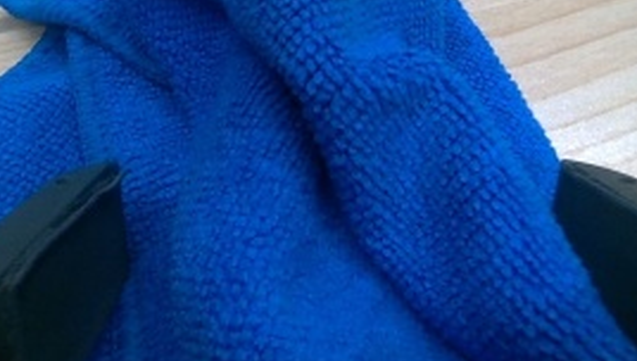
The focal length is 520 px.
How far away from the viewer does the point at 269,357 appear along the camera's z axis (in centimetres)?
7.0

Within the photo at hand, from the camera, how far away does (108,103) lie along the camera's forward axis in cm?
10.0

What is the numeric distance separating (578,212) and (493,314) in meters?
0.023

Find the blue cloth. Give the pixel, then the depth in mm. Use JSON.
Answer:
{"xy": [314, 169], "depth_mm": 85}

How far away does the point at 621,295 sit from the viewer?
0.077 m

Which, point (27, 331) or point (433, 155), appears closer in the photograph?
point (27, 331)

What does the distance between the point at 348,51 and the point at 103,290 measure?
54mm

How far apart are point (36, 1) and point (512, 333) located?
117mm

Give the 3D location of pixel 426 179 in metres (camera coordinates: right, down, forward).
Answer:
(0.017, 0.000, 0.082)

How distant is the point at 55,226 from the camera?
0.224 ft

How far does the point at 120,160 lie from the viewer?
95mm

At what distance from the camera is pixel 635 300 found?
7.5 cm

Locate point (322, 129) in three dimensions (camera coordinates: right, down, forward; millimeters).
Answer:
(0, -8, 80)

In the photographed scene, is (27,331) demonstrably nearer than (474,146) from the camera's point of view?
Yes

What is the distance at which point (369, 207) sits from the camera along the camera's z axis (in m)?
0.083

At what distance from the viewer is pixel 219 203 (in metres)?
0.080

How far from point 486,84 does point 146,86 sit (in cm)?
6.9

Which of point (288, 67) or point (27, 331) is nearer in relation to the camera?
point (27, 331)
